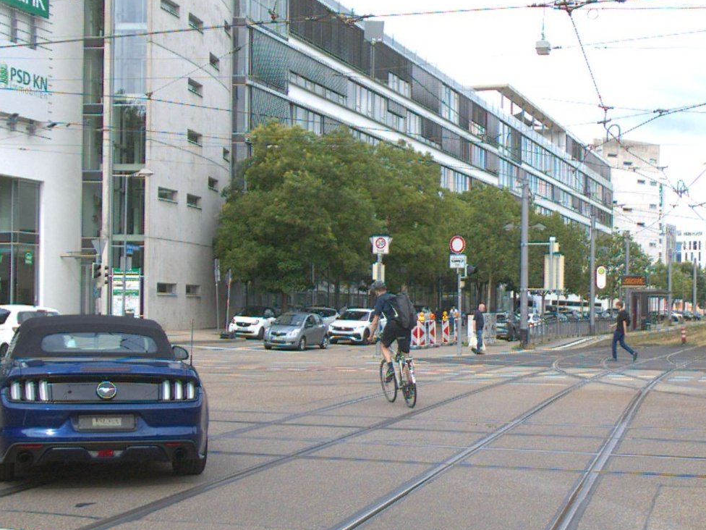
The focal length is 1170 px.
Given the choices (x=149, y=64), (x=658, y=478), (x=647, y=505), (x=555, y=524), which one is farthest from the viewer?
(x=149, y=64)

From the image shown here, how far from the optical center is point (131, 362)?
9.79 m

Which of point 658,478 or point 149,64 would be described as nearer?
point 658,478

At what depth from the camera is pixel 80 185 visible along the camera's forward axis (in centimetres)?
5912

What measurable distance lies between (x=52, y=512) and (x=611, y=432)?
317 inches

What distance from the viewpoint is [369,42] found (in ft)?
58.8

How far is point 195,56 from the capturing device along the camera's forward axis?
60.2 metres

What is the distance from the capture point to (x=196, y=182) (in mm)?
60425

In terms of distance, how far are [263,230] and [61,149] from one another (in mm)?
10272

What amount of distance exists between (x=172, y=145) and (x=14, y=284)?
379 inches

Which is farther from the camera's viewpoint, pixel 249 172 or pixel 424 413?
pixel 249 172

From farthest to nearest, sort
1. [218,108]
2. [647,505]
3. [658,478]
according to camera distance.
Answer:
1. [218,108]
2. [658,478]
3. [647,505]

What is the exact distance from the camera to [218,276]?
186 feet

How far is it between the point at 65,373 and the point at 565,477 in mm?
4565

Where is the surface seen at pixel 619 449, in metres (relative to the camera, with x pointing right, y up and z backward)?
(2.99, -1.96, -12.87)

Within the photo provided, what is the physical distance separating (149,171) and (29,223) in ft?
29.6

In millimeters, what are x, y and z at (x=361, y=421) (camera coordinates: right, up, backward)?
(119, -2040, -16007)

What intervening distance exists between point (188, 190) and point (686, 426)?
150ft

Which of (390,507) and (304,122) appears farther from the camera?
(304,122)

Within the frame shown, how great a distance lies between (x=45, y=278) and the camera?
56.4 meters

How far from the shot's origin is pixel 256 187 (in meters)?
62.4

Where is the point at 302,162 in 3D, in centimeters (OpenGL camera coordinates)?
(-246, 482, -5822)

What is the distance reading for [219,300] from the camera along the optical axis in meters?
64.4
